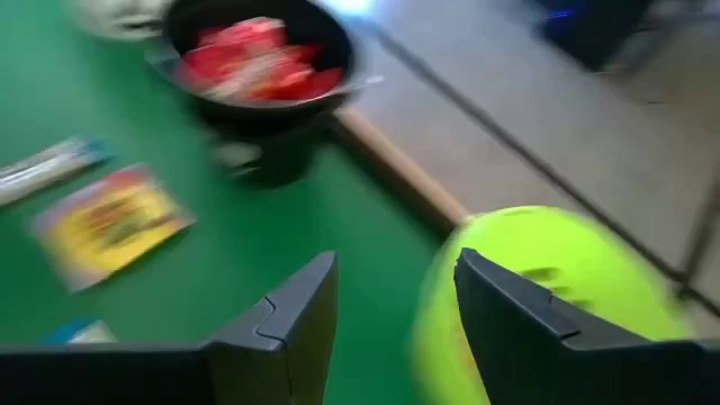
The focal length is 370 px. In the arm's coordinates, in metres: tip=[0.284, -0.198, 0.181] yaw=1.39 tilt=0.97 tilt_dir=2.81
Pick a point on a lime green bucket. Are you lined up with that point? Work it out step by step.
Lime green bucket: at (541, 241)
Going straight down, the gripper lands at: (324, 371)
Offset right in the image ~ 0.135 m
Offset up in the image ~ 0.073 m
Image right, in the arm's axes = (cos(yaw), sin(yaw)) = (cos(1.39), sin(1.39)) = (0.180, 0.984)
Image up, in the arm's axes = (-sin(yaw), cos(yaw)) = (-0.984, 0.180)
Move = offset right * image right + offset up * image up = 0.135 * (0.180, 0.984) + 0.073 * (-0.984, 0.180) = (-0.048, 0.146) m
New position = tip + move = (0.284, -0.198) + (-0.048, 0.146) = (0.236, -0.052) m
Distance to move = sqrt((-0.048)**2 + 0.146**2) = 0.154 m
Lined up (within 0.02 m)? 0.154 >= 0.02, so no
